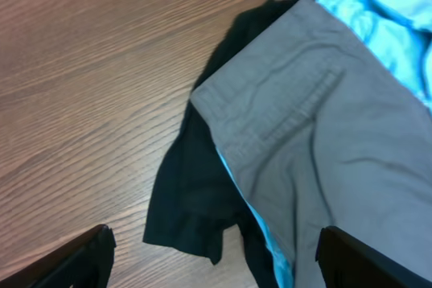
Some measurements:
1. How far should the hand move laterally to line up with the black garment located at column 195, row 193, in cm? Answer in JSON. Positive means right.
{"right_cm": -2.7}
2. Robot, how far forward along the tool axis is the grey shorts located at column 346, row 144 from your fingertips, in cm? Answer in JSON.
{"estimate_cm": 22.2}
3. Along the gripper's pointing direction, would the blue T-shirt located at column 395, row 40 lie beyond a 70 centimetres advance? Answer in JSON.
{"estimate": false}
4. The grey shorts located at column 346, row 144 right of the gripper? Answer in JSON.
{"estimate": true}
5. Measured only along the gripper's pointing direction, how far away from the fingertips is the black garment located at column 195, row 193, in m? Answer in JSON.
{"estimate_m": 0.200}
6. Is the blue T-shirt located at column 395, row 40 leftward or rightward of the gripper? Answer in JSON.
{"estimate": "right"}
